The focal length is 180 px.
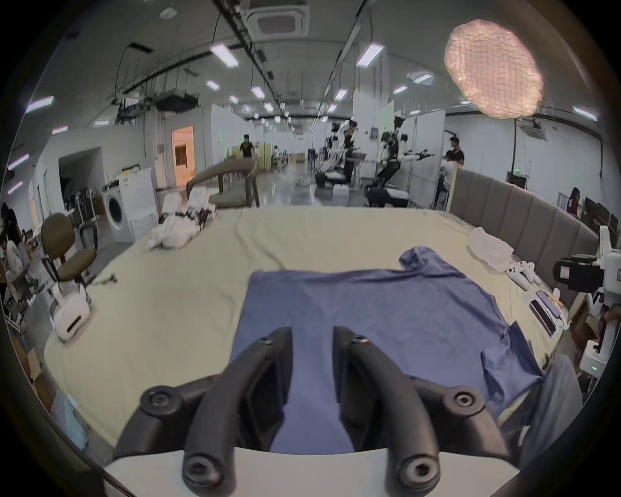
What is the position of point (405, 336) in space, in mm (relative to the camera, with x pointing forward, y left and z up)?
(310, -188, -175)

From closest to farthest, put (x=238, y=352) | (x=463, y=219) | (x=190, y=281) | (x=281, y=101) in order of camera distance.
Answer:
(x=238, y=352) → (x=190, y=281) → (x=463, y=219) → (x=281, y=101)

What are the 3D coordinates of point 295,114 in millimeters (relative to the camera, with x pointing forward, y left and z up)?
(6229, 628, 5544)

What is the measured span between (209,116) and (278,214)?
22.931ft

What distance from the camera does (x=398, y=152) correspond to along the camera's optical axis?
2269 mm

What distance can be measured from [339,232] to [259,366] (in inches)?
27.13

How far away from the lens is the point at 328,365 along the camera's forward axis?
26.6 cm

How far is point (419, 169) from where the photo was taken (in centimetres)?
279.9

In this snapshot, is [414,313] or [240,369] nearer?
[240,369]

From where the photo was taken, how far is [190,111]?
456.6 cm

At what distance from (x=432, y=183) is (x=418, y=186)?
1.634 feet

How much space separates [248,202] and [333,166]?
3282 mm

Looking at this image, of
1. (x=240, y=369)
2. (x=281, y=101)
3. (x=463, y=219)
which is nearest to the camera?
(x=240, y=369)

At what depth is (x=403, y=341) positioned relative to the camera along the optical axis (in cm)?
30.0

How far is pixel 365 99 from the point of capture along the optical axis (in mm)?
4413

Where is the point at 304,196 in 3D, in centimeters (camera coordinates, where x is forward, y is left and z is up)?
(347.8, 12.7, 101.5)

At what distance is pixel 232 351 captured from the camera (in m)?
0.28

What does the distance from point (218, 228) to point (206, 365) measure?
25.77 inches

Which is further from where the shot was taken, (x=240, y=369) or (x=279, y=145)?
(x=279, y=145)

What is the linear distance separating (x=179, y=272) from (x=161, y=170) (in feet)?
25.16

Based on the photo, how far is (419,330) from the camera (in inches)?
12.47

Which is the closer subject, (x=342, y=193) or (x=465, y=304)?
(x=465, y=304)

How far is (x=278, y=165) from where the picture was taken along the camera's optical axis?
22.174 feet
